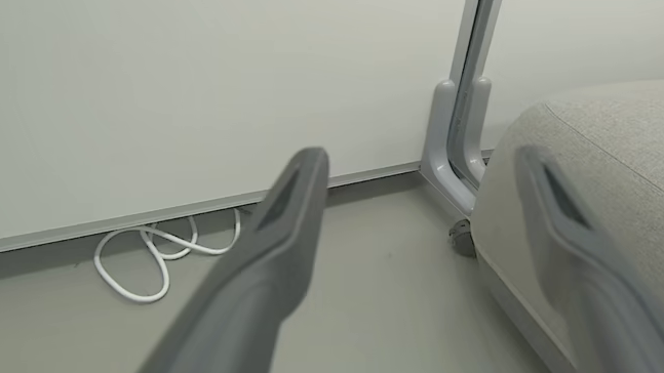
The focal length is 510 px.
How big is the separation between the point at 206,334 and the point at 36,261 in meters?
0.82

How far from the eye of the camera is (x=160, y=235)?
2.702 feet

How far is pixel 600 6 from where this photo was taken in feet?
2.75

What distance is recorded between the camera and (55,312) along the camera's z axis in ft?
2.37

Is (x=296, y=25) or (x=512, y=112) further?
(x=512, y=112)

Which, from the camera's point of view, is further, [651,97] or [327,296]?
[327,296]

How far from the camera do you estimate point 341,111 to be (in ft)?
2.55

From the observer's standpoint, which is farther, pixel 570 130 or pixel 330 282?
pixel 330 282

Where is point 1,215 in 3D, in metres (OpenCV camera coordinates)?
(-0.392, 0.032, 0.692)

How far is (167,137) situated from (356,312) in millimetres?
347

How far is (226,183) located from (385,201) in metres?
0.29

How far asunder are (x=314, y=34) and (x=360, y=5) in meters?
0.08

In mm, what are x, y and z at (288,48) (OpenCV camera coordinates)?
(-57, -187, 686)

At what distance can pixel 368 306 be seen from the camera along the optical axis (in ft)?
2.43

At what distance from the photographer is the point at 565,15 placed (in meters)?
0.82

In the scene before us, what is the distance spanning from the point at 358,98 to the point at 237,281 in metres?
0.72

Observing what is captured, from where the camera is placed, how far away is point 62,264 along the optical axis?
0.79 metres

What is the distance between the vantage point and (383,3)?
0.69m

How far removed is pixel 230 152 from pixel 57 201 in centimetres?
21.3

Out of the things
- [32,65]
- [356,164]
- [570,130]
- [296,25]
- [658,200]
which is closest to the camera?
[658,200]

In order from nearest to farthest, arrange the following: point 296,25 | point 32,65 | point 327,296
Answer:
point 32,65
point 296,25
point 327,296

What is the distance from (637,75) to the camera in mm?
997

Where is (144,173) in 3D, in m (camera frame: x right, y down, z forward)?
(-0.242, -0.020, 0.726)
